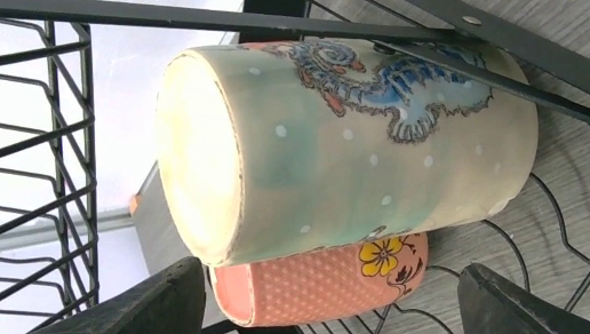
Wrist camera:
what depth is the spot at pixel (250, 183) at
Around 15.6 centimeters.
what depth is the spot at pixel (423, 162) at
Around 18.1 centimeters.
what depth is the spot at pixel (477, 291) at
Around 12.3 centimeters.
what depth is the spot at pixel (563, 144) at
Around 22.6 centimeters.
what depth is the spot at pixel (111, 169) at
Around 74.5 centimeters.
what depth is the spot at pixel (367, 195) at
Around 17.8 centimeters.
